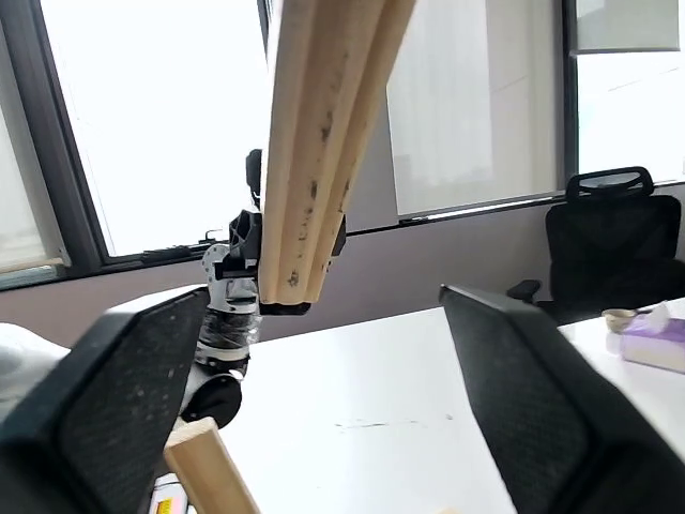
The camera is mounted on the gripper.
Query: Estimate how far from the lens the held leg at [321, 139] is. [cm] Leave out the unit.
Result: 11.4
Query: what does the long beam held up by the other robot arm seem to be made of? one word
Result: wood
Query: is the spot at pixel [406, 486] nearer to camera compared to the spot at pixel [278, 51]
Return a boolean.
Result: false
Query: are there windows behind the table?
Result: yes, there are
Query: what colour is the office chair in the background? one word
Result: black
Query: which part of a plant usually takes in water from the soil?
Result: the roots
Query: Determine the distance from the held leg at [321, 139] to the spot at pixel [278, 51]. [cm] Leave out the unit.
Result: 2.9
